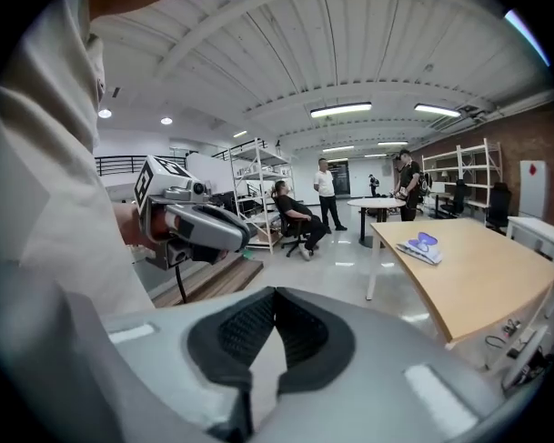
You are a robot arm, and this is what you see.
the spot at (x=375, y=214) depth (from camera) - 13 ft.
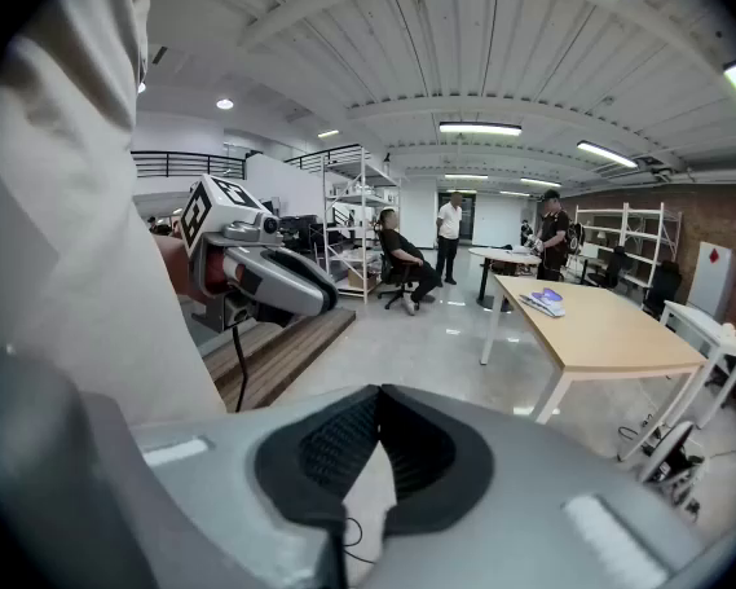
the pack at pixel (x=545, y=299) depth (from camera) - 2 ft.
